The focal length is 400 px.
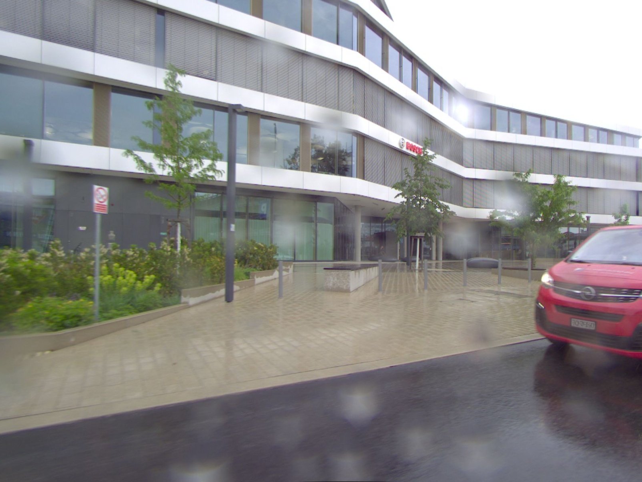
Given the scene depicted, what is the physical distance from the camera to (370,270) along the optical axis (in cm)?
1510

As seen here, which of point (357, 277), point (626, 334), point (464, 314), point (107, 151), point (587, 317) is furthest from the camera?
point (107, 151)

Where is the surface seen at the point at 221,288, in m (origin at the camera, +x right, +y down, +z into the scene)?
(-2.58, 1.18, 10.54)

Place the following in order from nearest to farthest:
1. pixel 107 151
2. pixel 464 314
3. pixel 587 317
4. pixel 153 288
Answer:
1. pixel 587 317
2. pixel 464 314
3. pixel 153 288
4. pixel 107 151

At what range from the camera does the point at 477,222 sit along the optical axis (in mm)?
54514

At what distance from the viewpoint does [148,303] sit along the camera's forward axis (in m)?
8.29

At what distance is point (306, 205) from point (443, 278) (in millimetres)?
22336

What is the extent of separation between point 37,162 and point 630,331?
23.2m

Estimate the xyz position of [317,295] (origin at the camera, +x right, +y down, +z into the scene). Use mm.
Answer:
(-61, 1334, 10165)

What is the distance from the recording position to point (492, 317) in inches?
298

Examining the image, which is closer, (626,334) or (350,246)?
(626,334)

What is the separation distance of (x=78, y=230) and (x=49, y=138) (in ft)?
14.6

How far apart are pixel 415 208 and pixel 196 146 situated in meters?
13.3

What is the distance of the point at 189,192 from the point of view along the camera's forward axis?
39.8ft

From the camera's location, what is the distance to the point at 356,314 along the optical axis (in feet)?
25.5

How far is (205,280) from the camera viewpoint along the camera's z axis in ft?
35.8

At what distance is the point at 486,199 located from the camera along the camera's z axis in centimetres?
4296

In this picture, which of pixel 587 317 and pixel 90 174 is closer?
pixel 587 317

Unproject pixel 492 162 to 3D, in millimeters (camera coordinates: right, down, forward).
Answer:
(19401, -8555, 43463)

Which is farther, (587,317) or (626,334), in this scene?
(587,317)

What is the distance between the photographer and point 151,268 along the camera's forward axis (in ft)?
33.0

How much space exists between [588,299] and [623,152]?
56745 millimetres

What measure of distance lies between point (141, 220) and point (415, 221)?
15.1m
